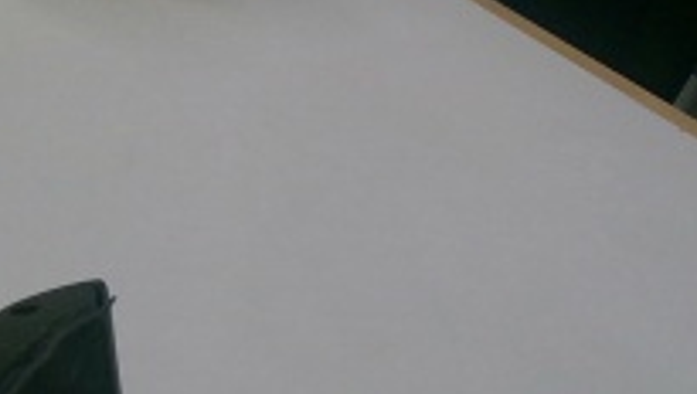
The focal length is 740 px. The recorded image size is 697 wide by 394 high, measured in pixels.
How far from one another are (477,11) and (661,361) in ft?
0.974

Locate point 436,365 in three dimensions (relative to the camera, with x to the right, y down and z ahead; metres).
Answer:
(0.025, 0.048, 0.207)

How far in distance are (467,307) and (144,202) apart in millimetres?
105

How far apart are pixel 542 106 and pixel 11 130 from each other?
25.8 cm

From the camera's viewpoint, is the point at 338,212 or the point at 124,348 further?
the point at 338,212

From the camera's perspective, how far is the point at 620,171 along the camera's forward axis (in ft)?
1.164

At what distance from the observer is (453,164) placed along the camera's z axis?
1.009 ft

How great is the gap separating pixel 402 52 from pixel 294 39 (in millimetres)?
61

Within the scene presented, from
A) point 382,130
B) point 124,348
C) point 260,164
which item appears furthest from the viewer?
point 382,130

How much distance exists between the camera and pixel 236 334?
0.194 metres

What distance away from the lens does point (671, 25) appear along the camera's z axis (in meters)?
1.728

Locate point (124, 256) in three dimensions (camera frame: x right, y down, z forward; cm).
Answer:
(-6.1, 1.7, 20.4)

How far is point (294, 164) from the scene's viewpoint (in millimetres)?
269

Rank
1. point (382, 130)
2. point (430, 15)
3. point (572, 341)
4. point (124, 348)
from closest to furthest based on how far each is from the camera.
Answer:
1. point (124, 348)
2. point (572, 341)
3. point (382, 130)
4. point (430, 15)

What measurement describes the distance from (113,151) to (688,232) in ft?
0.802

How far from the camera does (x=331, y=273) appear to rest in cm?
22.6

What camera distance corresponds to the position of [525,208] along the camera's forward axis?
0.972 ft

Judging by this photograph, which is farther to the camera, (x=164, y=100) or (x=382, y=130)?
(x=382, y=130)

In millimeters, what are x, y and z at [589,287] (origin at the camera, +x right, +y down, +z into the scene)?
(88, 33, 264)

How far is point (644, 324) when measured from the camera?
256mm

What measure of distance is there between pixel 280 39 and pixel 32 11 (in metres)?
0.105

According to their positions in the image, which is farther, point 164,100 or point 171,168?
point 164,100

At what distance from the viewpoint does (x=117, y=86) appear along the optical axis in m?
0.274
